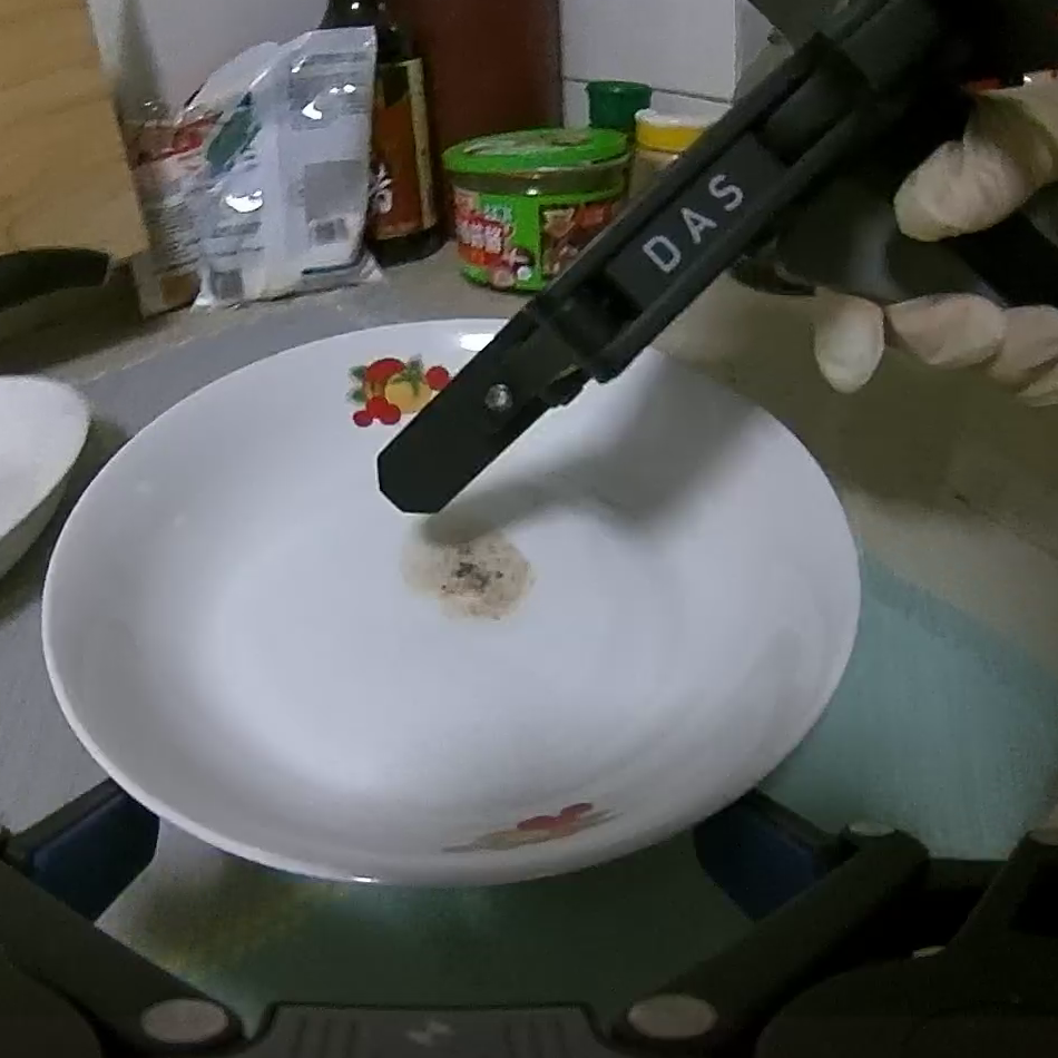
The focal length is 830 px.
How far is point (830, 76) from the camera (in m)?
0.119
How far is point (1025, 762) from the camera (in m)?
0.177
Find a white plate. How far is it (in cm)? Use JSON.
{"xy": [327, 679], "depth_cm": 17.4}
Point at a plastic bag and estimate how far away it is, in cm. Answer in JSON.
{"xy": [272, 167], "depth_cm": 41.5}
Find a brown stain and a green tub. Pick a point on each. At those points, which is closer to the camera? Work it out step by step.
Brown stain: pixel (469, 576), depth ≈ 19.3 cm
Green tub: pixel (539, 206), depth ≈ 39.4 cm
Depths: 19.3 < 39.4
Closer to the camera: brown stain
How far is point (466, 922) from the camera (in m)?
0.166
